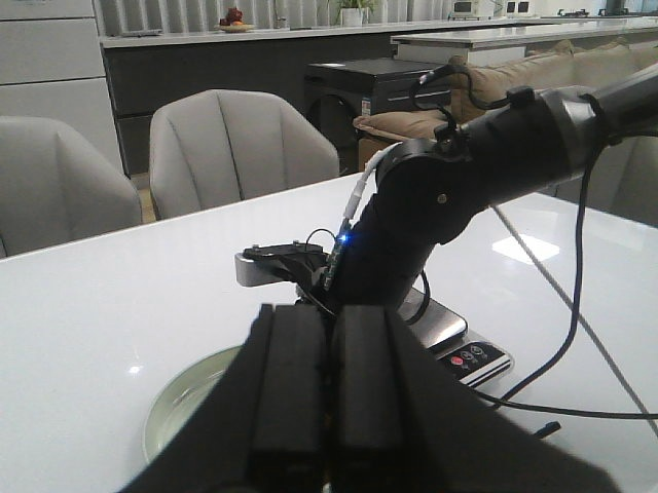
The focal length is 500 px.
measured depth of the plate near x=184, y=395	48 cm
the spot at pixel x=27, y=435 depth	46 cm
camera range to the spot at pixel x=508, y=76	188 cm
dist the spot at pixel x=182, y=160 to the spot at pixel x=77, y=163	23 cm
